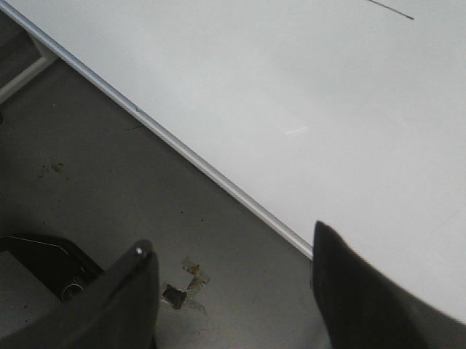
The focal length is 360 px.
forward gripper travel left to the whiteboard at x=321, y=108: 256 mm.
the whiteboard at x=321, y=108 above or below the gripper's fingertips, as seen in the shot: Above.
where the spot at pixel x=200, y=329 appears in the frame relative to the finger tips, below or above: Below.
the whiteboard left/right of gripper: Right.
